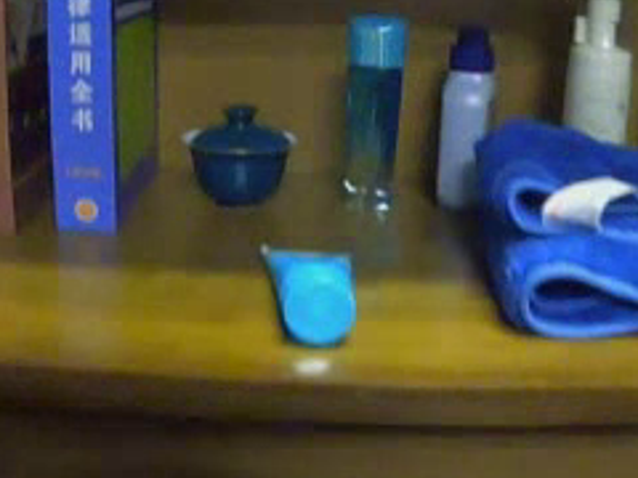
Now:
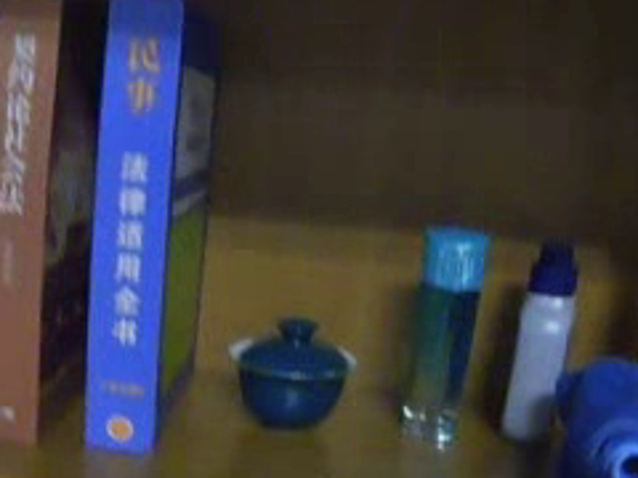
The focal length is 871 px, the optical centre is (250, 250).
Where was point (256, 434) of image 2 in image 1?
[213, 213]
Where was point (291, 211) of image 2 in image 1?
[233, 22]
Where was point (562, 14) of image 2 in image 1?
out of view
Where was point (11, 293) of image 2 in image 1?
out of view
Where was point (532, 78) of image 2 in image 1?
out of view
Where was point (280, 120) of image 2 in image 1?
out of view
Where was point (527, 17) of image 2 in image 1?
out of view
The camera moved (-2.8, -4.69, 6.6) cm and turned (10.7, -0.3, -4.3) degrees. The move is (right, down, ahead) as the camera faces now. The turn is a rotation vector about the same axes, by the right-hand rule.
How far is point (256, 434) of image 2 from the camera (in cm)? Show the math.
Same point in image 1: (213, 213)
Lens distortion: too large to triangulate
Depth ~ 50.2 cm
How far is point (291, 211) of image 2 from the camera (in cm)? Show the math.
Same point in image 1: (233, 22)
Lens distortion: too large to triangulate
Depth ~ 61.6 cm
